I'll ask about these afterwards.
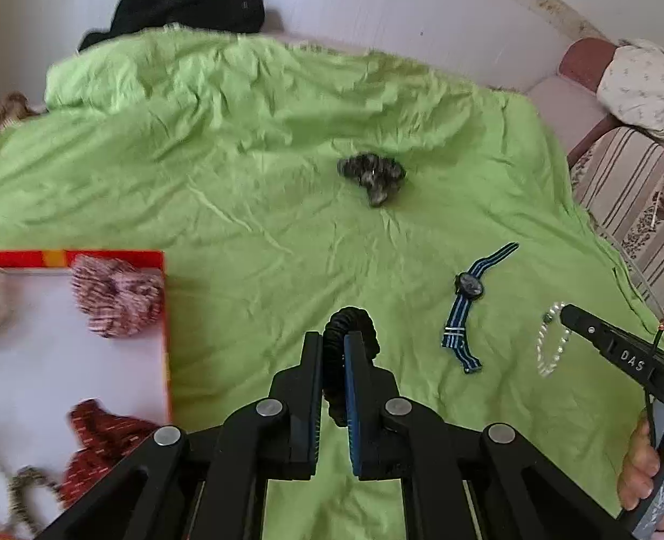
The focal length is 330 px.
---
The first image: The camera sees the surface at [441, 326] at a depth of 347 millimetres.
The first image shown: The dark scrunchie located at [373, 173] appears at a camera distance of 455 millimetres.
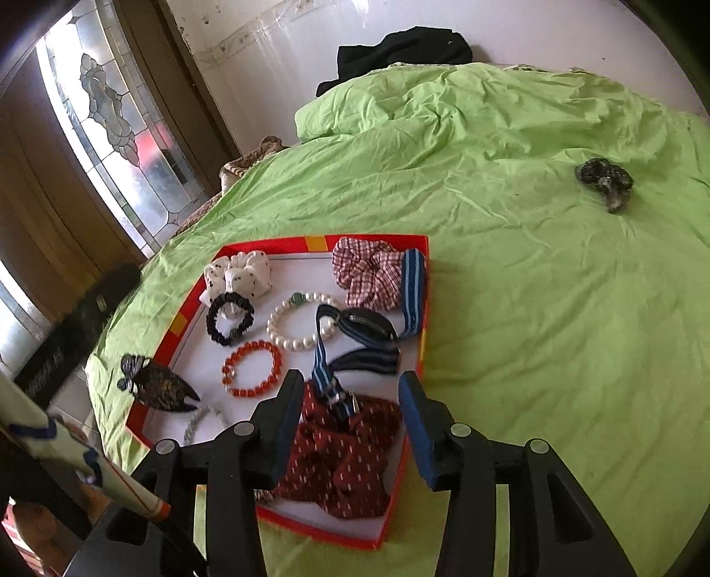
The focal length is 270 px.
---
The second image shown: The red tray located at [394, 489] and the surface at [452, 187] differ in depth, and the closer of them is the red tray located at [394, 489].
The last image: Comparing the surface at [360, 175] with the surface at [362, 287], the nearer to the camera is the surface at [362, 287].
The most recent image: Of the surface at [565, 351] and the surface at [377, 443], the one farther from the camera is the surface at [565, 351].
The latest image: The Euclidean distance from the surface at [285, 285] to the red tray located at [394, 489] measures 228 millimetres.
